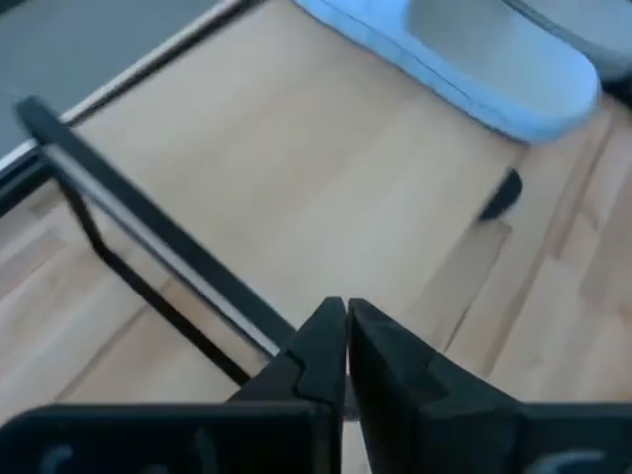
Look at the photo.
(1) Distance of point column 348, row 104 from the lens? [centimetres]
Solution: 29.0 centimetres.
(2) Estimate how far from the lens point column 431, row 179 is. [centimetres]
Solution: 27.6 centimetres.
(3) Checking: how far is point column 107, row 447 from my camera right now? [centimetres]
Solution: 3.4 centimetres.
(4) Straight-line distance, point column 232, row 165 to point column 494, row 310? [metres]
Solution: 0.298 metres.
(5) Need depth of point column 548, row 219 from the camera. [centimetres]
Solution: 47.7 centimetres.
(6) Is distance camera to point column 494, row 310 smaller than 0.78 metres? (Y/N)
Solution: Y.
